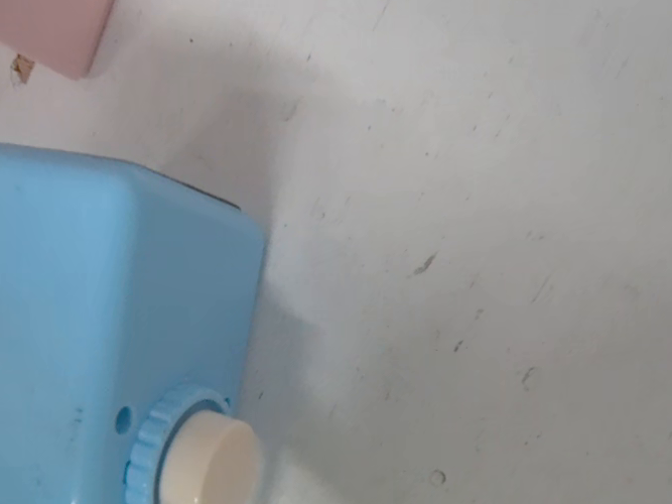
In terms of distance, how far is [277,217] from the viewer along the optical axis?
0.586 feet

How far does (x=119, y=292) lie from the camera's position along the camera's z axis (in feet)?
0.430

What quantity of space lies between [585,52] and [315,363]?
0.087 meters

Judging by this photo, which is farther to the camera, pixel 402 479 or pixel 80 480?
pixel 402 479

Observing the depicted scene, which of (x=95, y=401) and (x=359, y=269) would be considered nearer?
(x=95, y=401)

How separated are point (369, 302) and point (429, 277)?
15mm

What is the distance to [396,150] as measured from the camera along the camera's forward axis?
0.172m

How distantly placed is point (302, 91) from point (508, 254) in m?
0.064

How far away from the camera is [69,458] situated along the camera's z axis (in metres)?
0.127

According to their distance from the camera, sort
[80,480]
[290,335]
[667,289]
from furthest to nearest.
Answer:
[290,335], [667,289], [80,480]

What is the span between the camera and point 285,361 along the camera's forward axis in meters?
0.172

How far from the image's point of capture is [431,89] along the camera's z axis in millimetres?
172

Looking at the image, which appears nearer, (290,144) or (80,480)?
(80,480)

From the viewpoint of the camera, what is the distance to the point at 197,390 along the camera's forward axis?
0.483 ft

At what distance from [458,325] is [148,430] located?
0.244ft

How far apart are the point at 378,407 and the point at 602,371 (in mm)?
49

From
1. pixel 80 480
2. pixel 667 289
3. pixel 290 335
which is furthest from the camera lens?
pixel 290 335

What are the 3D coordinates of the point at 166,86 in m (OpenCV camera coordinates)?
(-0.048, -0.042, 0.195)

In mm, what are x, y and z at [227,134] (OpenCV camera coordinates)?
(-30, -28, 187)

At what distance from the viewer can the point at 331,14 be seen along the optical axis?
183 mm

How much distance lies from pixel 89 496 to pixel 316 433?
60 millimetres

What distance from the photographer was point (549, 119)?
163 mm

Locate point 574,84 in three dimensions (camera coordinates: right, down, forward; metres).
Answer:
(0.050, -0.032, 0.163)
